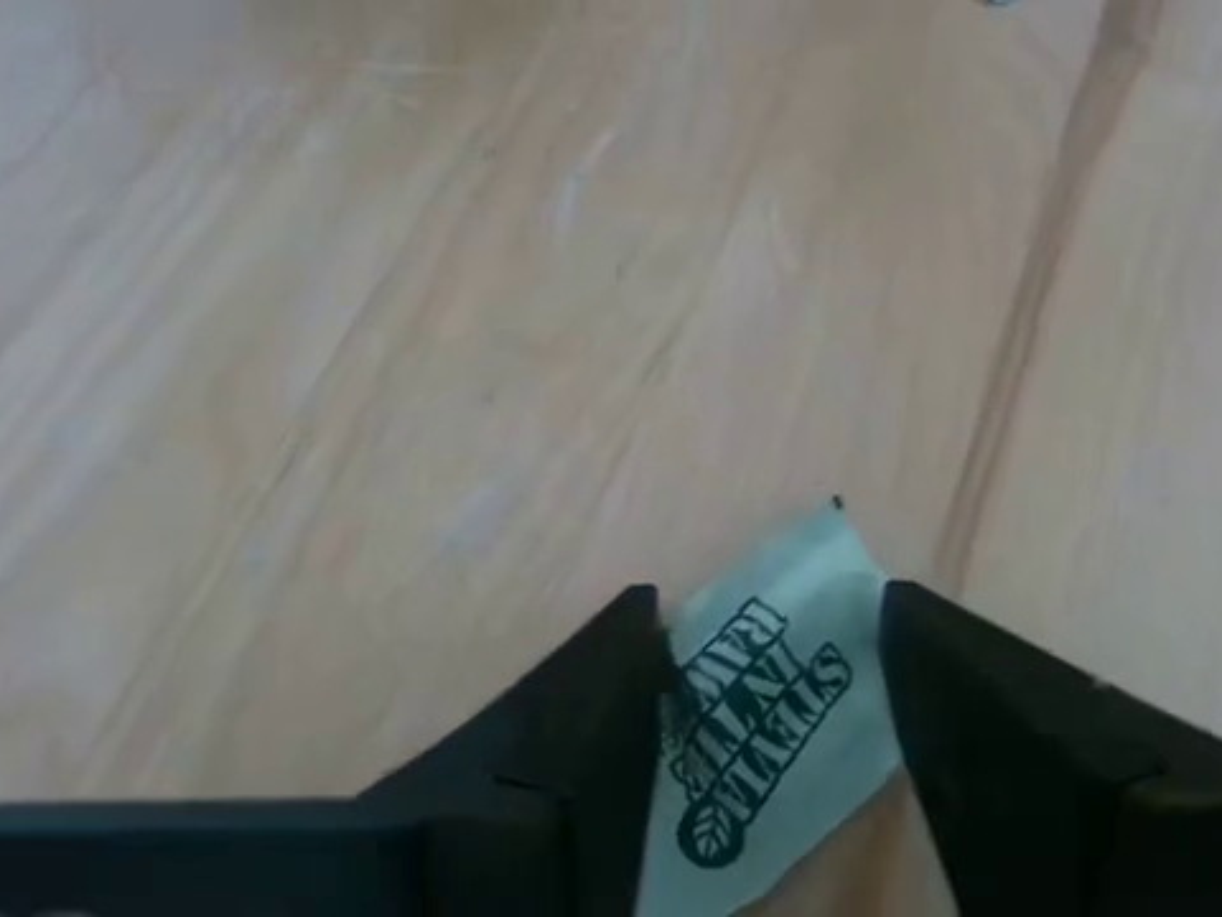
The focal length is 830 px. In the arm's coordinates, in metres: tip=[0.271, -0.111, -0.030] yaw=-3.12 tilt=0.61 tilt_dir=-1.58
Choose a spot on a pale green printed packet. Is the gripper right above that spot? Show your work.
Pale green printed packet: at (765, 734)
Spot straight below the gripper: (765, 610)
Offset right in the picture ≈ -0.002 m
Offset up in the picture ≈ -0.015 m
Picture right, in the arm's axes = (cos(yaw), sin(yaw)) = (cos(-3.12), sin(-3.12)) = (-1.000, -0.022)
Picture up, in the arm's axes = (-sin(yaw), cos(yaw)) = (0.022, -1.000)
Move = offset right · picture right + offset up · picture up = -0.002 · (-1.000, -0.022) + (-0.015) · (0.022, -1.000) = (0.002, 0.015) m
Goal = tip + move = (0.271, -0.111) + (0.002, 0.015) = (0.273, -0.096) m
Distance to move = √(0.002² + 0.015²) = 0.015 m
Lined up (within 0.02 m)? 0.015 < 0.02, so yes
